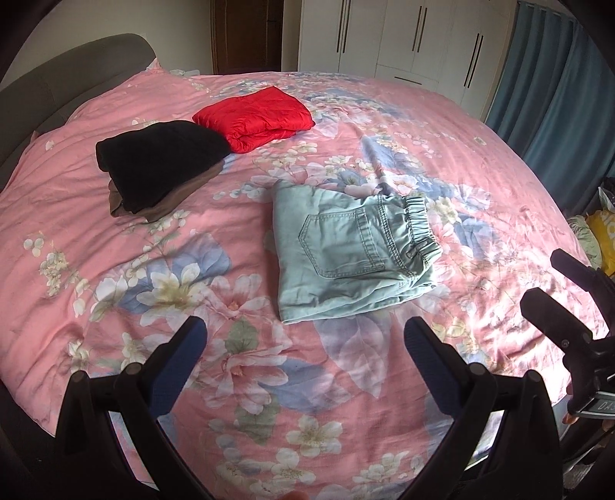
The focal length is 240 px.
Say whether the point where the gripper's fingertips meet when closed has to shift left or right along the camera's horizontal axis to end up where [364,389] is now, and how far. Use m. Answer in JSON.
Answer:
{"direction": "right", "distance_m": 0.065}

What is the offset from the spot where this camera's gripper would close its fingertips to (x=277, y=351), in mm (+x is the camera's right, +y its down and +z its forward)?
(-36, 82, 127)

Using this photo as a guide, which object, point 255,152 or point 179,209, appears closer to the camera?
point 179,209

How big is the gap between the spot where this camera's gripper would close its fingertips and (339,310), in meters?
0.165

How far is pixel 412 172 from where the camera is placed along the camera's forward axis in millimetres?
477

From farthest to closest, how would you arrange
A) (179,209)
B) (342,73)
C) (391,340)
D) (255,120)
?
(342,73) → (255,120) → (179,209) → (391,340)

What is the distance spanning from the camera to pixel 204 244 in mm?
342

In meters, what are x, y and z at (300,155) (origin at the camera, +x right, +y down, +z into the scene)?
(-0.019, -0.216, 0.499)

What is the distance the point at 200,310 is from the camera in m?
0.281

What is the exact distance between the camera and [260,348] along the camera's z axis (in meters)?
0.259

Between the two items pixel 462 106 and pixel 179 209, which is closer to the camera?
pixel 179 209

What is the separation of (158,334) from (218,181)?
306mm

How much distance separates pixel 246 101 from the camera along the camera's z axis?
0.502 meters

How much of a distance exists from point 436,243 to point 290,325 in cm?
22.9

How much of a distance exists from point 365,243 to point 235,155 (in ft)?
1.164

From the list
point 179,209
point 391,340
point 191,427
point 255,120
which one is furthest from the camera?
point 255,120

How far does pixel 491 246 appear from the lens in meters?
0.383

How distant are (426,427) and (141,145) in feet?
2.136

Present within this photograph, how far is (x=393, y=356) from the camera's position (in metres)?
0.258

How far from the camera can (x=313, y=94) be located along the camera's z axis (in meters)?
0.784

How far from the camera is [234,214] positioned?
0.379 m

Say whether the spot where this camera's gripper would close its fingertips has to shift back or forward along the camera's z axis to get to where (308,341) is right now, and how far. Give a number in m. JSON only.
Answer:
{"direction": "forward", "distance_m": 0.139}

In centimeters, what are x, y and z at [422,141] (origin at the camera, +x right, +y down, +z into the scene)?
(34.0, -32.9, 59.0)

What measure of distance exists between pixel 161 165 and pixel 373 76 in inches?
96.45

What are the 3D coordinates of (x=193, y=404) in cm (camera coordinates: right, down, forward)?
(-13.2, 17.6, 20.6)

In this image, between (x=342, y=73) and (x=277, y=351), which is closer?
(x=277, y=351)

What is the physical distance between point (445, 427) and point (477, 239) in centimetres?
36.0
